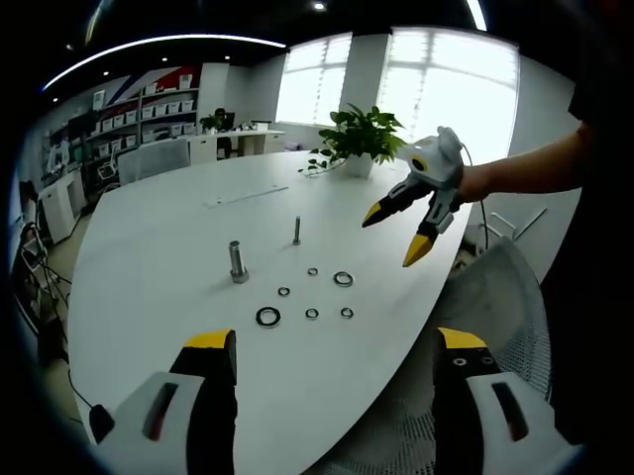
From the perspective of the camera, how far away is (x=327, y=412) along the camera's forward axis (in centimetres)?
16.8

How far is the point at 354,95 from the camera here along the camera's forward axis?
2.465 m

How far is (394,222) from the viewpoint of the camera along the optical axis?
1.950 feet

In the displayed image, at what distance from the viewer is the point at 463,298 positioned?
1.049 ft

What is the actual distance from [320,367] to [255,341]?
0.283 ft

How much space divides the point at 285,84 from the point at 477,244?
13.445ft

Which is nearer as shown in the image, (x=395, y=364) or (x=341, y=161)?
(x=395, y=364)

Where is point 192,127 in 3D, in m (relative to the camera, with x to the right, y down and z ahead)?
(-2.815, -2.382, 3.166)

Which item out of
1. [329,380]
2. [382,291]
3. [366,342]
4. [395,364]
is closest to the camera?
[329,380]

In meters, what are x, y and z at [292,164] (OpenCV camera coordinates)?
(-0.190, -0.406, 1.031)

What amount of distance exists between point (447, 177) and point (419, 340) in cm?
23.7

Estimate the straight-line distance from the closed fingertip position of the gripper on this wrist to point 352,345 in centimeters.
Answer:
15.3

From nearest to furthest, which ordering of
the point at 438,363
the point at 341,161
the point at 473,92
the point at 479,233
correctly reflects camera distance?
the point at 438,363 → the point at 341,161 → the point at 479,233 → the point at 473,92

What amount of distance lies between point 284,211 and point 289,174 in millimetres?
376

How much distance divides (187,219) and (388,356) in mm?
526

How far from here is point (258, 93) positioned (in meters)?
3.530

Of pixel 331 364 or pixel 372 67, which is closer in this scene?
pixel 331 364

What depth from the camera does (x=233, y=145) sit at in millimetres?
2944

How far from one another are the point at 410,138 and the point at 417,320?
2588 millimetres

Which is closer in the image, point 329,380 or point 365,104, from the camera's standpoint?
point 329,380

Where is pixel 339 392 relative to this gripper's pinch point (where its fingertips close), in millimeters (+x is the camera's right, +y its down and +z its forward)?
(8, 109, 75)

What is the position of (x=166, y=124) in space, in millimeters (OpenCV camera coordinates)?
(-3203, -2339, 2705)

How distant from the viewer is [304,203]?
0.610 metres

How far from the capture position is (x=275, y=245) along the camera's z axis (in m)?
0.410

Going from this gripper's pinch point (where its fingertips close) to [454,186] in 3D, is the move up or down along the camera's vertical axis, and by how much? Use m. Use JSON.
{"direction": "up", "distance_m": 0.140}

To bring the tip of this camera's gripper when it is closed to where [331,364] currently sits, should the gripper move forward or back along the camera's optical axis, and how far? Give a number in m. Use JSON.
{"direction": "forward", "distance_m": 0.105}

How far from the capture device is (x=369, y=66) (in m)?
2.115
